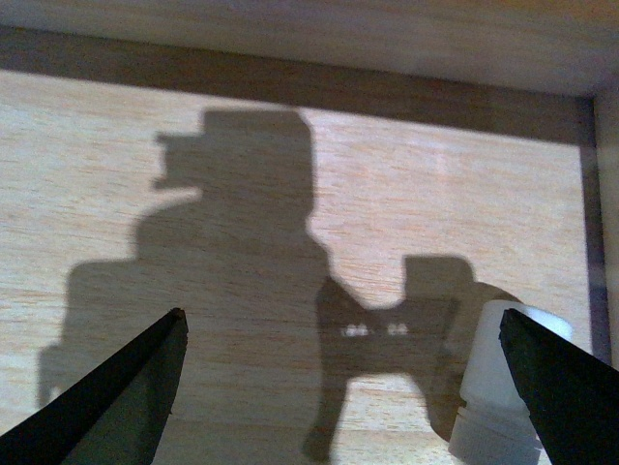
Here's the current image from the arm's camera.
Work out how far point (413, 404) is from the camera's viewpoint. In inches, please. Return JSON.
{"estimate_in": 5.7}
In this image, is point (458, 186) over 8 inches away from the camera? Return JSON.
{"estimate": false}
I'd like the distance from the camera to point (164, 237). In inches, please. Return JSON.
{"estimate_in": 5.9}
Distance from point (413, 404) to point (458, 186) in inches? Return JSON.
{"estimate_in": 3.5}
